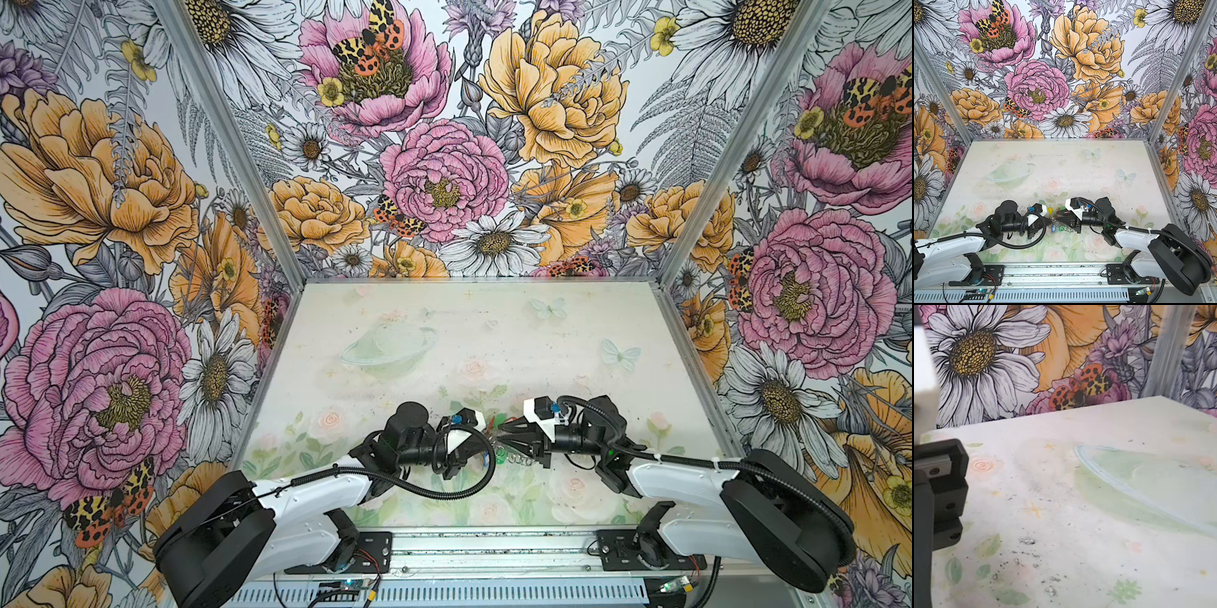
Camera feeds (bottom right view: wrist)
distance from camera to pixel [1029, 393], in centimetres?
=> 74.8 cm
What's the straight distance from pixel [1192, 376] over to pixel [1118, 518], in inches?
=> 20.2 in
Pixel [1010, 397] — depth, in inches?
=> 28.6 in
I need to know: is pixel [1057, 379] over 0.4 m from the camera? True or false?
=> true
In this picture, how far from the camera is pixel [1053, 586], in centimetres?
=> 31.3 cm
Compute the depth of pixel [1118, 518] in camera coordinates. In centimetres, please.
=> 42.5 cm
